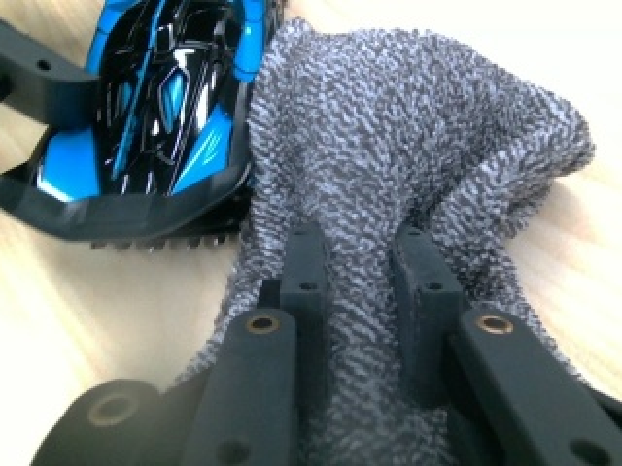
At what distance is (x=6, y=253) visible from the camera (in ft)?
0.451

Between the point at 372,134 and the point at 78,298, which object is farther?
the point at 78,298

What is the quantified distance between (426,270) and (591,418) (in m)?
0.030

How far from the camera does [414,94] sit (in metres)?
0.090

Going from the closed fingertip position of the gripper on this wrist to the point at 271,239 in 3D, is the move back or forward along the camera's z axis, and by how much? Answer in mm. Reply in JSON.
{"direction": "back", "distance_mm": 20}

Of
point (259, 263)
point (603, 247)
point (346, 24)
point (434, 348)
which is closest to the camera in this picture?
point (434, 348)

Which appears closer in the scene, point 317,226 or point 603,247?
point 317,226

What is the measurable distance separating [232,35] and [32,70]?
0.061 m

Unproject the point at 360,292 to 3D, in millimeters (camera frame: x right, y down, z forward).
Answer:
(9, 11, 75)

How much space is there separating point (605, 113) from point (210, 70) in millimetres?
134

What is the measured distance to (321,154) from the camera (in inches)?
3.43

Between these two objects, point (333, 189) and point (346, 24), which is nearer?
point (333, 189)

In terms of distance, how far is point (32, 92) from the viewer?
108mm

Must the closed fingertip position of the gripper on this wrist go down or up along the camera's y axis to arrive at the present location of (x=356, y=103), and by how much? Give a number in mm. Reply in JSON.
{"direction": "up", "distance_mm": 34}

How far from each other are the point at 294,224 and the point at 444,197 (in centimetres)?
3.3

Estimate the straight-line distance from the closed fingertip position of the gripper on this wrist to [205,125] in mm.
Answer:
55

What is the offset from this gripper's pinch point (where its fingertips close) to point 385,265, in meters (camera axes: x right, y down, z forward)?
(0.003, 0.000, -0.035)

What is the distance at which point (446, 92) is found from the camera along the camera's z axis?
3.61 inches

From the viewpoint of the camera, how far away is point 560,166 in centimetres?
9.3

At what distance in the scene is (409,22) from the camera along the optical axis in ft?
0.576

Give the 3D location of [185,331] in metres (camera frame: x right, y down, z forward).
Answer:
(-0.035, 0.028, 0.120)

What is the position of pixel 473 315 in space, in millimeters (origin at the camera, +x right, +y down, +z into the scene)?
(25, 13, 65)

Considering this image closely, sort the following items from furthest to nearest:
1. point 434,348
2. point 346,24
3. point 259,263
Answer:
point 346,24 > point 259,263 > point 434,348

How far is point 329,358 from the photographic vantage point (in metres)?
0.070

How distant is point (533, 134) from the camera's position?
9.1cm

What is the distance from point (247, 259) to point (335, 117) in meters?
0.036
